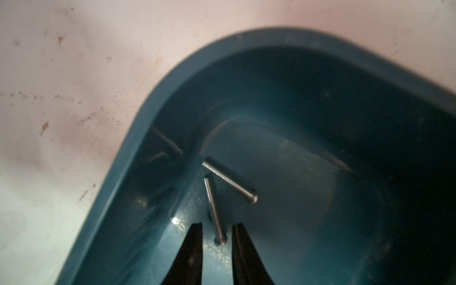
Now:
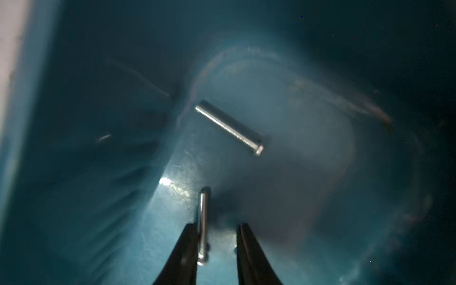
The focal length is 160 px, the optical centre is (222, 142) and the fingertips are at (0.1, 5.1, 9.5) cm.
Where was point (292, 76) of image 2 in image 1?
[280, 137]
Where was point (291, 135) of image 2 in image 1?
[280, 184]
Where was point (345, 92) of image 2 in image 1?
[319, 150]
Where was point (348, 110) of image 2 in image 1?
[323, 163]
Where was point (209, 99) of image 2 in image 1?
[213, 156]
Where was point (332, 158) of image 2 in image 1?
[315, 201]
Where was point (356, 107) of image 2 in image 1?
[328, 162]
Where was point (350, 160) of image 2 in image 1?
[329, 202]
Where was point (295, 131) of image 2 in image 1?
[283, 181]
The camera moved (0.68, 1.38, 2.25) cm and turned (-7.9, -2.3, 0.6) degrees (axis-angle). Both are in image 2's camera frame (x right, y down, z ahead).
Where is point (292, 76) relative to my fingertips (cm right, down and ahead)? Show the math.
Match in image 1: (280, 137)
Lens distortion: small, but non-square pixels can throw off triangulation
Estimated depth: about 8.3 cm
Right of the camera: about 3.7 cm
Down from the camera: about -3.2 cm
From the fingertips = (right, down, depth) - fingertips = (3.7, -3.2, 8.3) - (0.1, 5.1, 9.5) = (3.6, -8.3, -1.2) cm
Between the fingers? no
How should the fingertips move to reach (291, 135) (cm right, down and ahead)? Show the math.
Match in image 1: (280, 184)
Lens distortion: small, but non-square pixels can throw off triangulation
Estimated depth: about 8.9 cm
Right of the camera = (x - centre x) * depth / focal length = (291 - 222) * 8.9 / 160 = 3.8 cm
Down from the camera = (y - centre y) * depth / focal length = (135 - 142) * 8.9 / 160 = -0.4 cm
From the fingertips = (right, down, depth) - fingertips = (3.8, -0.4, 8.9) - (0.1, 5.1, 9.5) = (3.7, -5.5, -0.6) cm
Between the fingers? no
